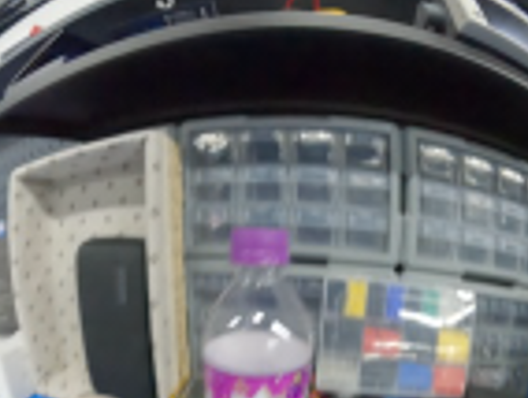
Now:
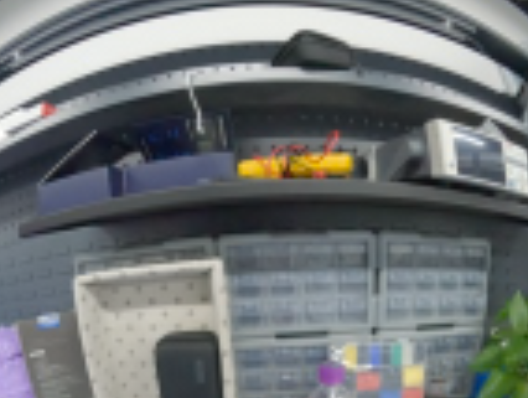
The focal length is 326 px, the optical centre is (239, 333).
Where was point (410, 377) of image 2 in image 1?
[448, 347]
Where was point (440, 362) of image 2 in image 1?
[493, 338]
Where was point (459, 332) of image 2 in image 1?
[520, 297]
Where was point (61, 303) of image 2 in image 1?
hidden
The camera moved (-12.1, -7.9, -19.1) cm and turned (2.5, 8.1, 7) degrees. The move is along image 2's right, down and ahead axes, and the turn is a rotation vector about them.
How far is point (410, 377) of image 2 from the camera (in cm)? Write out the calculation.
Match in image 1: (448, 347)
Lens distortion: too large to triangulate
Estimated depth ≈ 54.7 cm
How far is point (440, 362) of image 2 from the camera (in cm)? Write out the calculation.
Match in image 1: (493, 338)
Lens distortion: too large to triangulate
Estimated depth ≈ 59.6 cm
